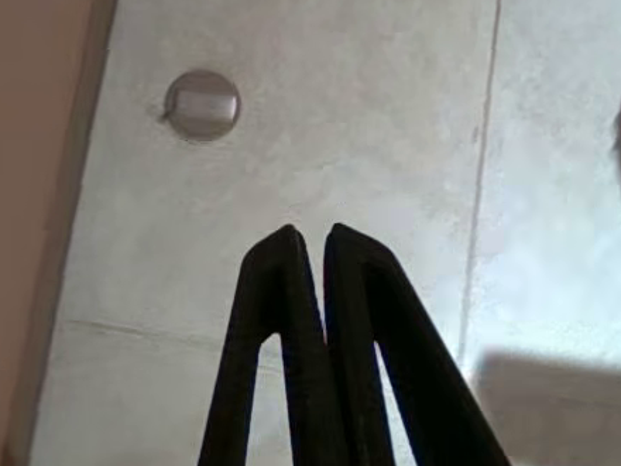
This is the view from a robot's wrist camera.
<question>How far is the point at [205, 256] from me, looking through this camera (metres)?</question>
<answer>0.698m</answer>
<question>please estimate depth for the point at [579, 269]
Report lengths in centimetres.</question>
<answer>72.5cm</answer>
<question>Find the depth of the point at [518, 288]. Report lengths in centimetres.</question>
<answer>71.6cm</answer>
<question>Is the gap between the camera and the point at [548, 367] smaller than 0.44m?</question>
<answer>no</answer>
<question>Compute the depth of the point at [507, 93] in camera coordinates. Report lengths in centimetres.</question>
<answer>76.1cm</answer>
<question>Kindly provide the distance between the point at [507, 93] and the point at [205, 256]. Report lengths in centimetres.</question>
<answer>27.7cm</answer>
